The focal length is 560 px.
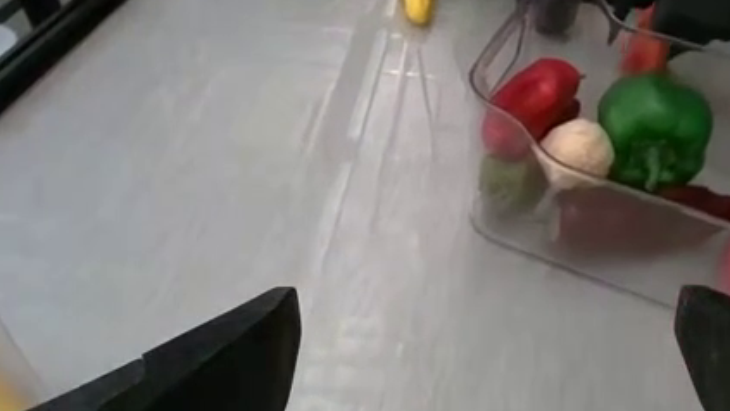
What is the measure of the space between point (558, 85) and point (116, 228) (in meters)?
0.29

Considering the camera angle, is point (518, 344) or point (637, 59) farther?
point (637, 59)

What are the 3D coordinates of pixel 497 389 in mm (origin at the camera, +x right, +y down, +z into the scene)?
(70, 96, 284)

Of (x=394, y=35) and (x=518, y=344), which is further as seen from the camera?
(x=394, y=35)

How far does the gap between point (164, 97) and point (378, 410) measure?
1.015 feet

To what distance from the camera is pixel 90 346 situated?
0.31m

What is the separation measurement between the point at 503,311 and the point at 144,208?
0.24 metres

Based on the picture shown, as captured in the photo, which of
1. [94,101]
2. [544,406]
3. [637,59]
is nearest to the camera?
[544,406]

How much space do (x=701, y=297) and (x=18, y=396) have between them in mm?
266

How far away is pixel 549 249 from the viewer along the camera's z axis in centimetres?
33.4

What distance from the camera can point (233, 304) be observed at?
1.076 ft

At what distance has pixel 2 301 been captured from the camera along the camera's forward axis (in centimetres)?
33.7

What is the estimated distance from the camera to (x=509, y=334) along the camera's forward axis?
306mm

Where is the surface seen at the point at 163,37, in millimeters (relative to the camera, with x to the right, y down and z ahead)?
(-177, -149, 525)

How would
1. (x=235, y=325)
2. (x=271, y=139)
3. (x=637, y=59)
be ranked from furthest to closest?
(x=271, y=139) → (x=637, y=59) → (x=235, y=325)

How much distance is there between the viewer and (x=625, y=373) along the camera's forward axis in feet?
0.94

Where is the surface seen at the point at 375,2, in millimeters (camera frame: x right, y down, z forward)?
(12, -204, 570)

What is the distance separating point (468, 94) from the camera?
463 mm

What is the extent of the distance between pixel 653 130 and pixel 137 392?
0.33 m

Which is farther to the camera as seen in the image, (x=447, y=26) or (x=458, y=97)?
(x=447, y=26)

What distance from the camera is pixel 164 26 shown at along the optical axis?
0.54 meters

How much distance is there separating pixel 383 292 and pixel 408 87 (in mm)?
209

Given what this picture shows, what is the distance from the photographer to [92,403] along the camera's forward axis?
0.07 metres
